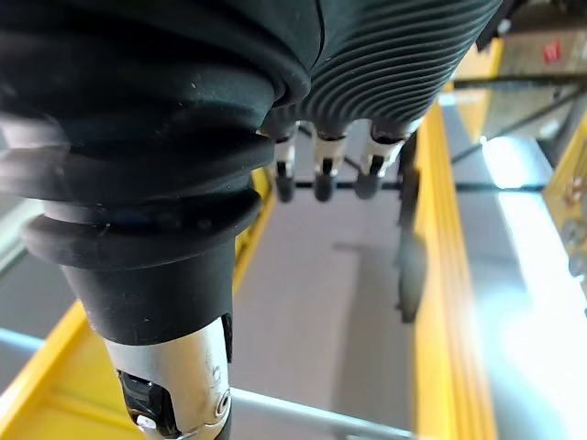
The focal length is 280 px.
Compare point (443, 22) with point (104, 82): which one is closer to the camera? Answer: point (104, 82)
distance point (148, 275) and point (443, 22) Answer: approximately 10.4 centimeters
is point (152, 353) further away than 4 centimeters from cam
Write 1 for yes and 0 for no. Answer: 1
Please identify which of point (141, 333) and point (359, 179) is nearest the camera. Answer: point (141, 333)
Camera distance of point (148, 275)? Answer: approximately 6.8 centimeters
